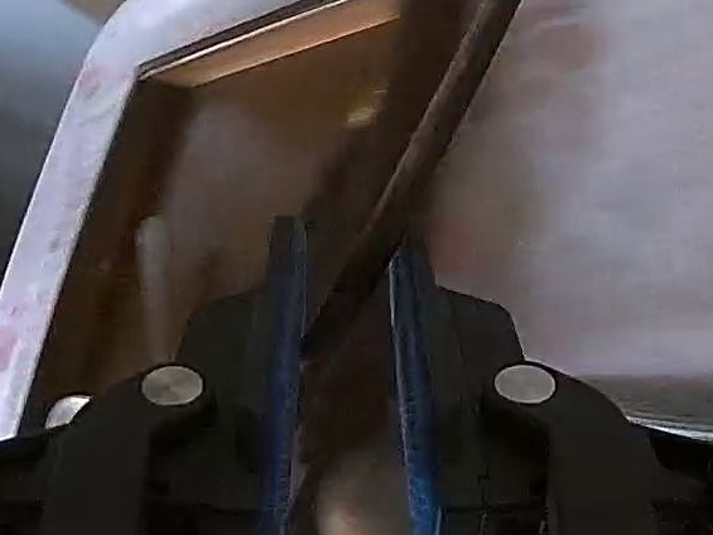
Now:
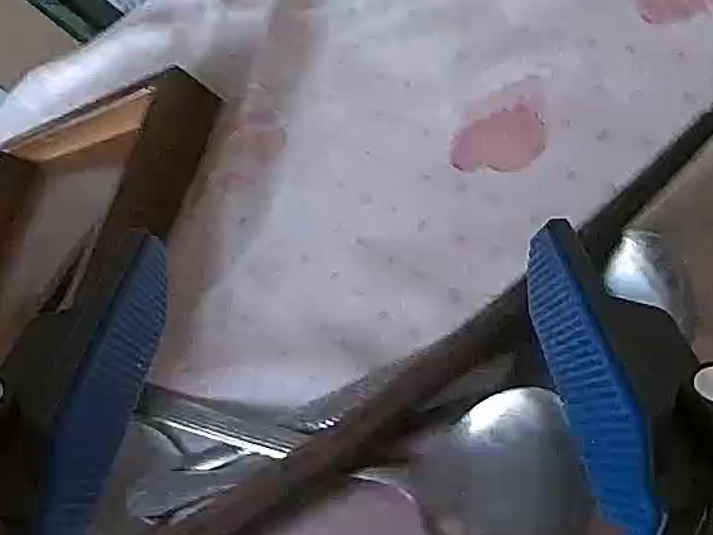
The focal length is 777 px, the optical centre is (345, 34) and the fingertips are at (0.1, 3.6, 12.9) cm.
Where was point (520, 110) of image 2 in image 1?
out of view
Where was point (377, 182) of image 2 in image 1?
out of view
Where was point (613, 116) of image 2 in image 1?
out of view
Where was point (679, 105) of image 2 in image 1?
out of view
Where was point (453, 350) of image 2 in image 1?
out of view
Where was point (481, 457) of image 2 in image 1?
out of view
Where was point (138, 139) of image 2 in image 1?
[389, 43]
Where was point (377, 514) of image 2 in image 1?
out of view
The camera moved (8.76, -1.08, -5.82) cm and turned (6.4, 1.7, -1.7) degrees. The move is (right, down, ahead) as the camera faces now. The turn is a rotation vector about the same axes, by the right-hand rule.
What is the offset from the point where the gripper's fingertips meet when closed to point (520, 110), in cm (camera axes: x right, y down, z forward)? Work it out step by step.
In image 1: out of view, so can't triangulate
Estimated depth ≈ 20.7 cm
Right of the camera = (x − centre x) × depth ÷ focal length = (520 − 345) × 20.7 ÷ 777 = 4.7 cm
Down from the camera = (y − centre y) × depth ÷ focal length = (110 − 34) × 20.7 ÷ 777 = 2.0 cm
From the fingertips = (right, down, depth) − fingertips = (4.7, 2.0, 20.7) − (0.1, 3.6, 12.9) = (4.6, -1.6, 7.8) cm
Between the fingers? no
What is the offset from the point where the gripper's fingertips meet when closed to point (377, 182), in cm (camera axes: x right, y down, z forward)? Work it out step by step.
In image 1: out of view, so can't triangulate
Estimated depth ≈ 22.8 cm
Right of the camera = (x − centre x) × depth ÷ focal length = (377 − 345) × 22.8 ÷ 777 = 0.9 cm
Down from the camera = (y − centre y) × depth ÷ focal length = (182 − 34) × 22.8 ÷ 777 = 4.3 cm
From the fingertips = (right, down, depth) − fingertips = (0.9, 4.3, 22.8) − (0.1, 3.6, 12.9) = (0.8, 0.7, 9.9) cm
Between the fingers? no
